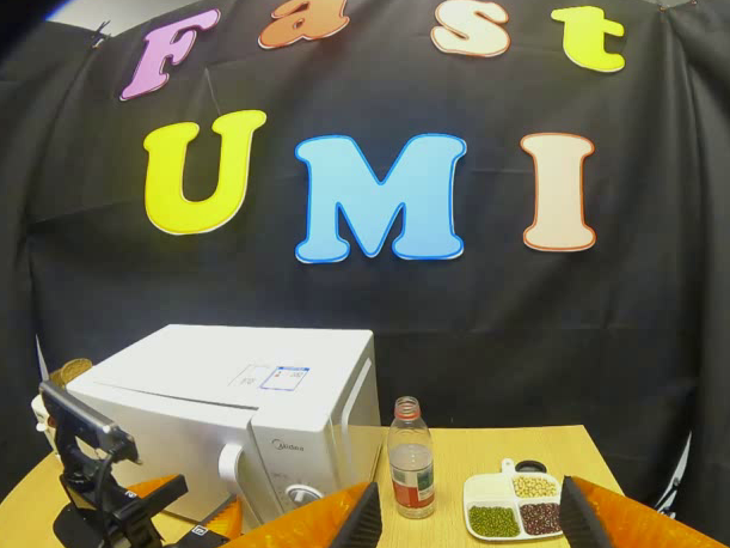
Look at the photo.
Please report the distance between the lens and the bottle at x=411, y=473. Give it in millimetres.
approx. 427 mm

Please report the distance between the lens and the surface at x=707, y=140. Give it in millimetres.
approx. 570 mm

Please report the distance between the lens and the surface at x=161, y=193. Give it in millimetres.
approx. 831 mm

